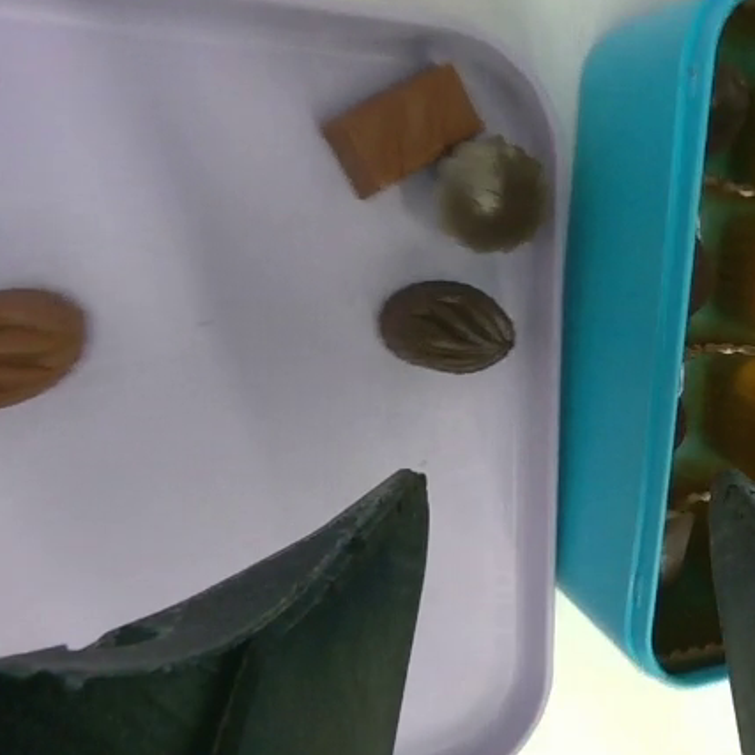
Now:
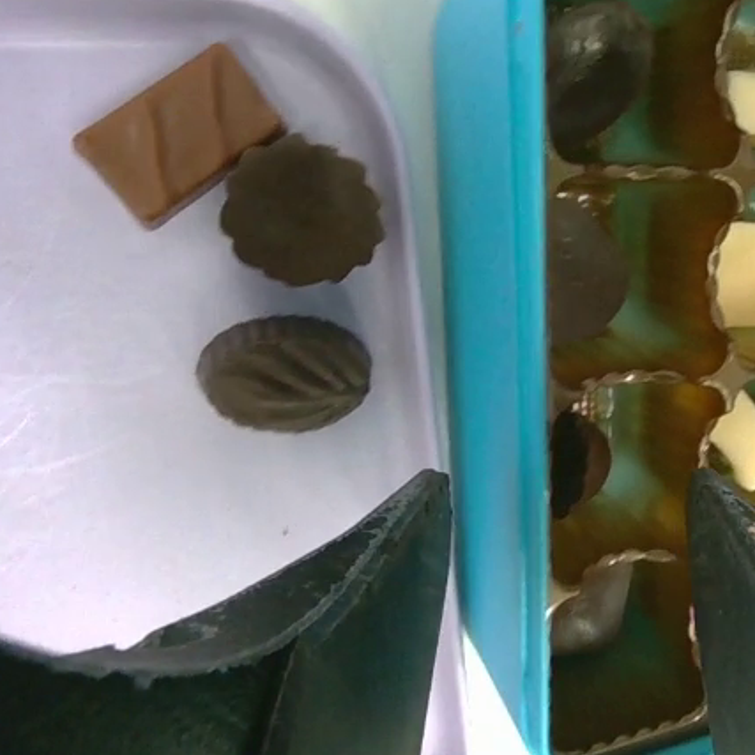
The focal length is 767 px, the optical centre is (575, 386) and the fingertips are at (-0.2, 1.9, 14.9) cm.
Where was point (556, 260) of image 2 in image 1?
[697, 246]
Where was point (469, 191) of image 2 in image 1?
[614, 192]
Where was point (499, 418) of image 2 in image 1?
[633, 367]
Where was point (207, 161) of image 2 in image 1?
[425, 152]
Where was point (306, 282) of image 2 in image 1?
[486, 251]
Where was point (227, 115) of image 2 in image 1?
[445, 119]
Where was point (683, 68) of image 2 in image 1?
out of view
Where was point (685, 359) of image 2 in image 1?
out of view
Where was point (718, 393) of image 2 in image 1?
out of view
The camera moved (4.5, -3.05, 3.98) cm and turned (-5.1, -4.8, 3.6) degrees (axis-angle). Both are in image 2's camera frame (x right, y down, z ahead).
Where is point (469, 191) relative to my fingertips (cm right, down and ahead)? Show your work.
Same point in image 1: (614, 192)
Lens distortion: small
Without the rotation = (614, 192) rotated by (5.1, 4.8, -3.6) degrees = (666, 112)
Disparity in x = 666 - 469 = 197 px
Pixels from centre = 666 - 575 = 91 px
Depth = (focal length × move right - pixels from centre × move ahead) / disparity = (767 × 4.5 - 91 × 3.98) / 197 = (3451.5 - 362.18) / 197 = 3089.32 / 197 = 15.7 cm
Right of the camera = (x - centre x) × depth / focal length = (469 - 575) × 15.7 / 767 = -2.2 cm
Down from the camera = (y - centre y) × depth / focal length = (191 - 386) × 15.7 / 767 = -4.0 cm
From the fingertips = (right, down, depth) - fingertips = (-2.2, -4.0, 15.7) - (-0.2, 1.9, 14.9) = (-2.0, -5.9, 0.8) cm
Would the fingertips close on that exact spot? no
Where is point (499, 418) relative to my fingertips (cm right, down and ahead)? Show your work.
Same point in image 1: (633, 367)
Lens distortion: small
Without the rotation = (633, 367) rotated by (5.1, 4.8, -3.6) degrees = (695, 292)
Disparity in x = 695 - 499 = 196 px
Pixels from centre = 695 - 575 = 120 px
Depth = (focal length × move right - pixels from centre × move ahead) / disparity = (767 × 4.5 - 120 × 3.98) / 196 = (3451.5 - 477.6) / 196 = 2973.9 / 196 = 15.2 cm
Right of the camera = (x - centre x) × depth / focal length = (499 - 575) × 15.2 / 767 = -1.5 cm
Down from the camera = (y - centre y) × depth / focal length = (418 - 386) × 15.2 / 767 = 0.6 cm
From the fingertips = (right, down, depth) - fingertips = (-1.5, 0.6, 15.2) - (-0.2, 1.9, 14.9) = (-1.3, -1.3, 0.3) cm
Would the fingertips close on that exact spot? maybe
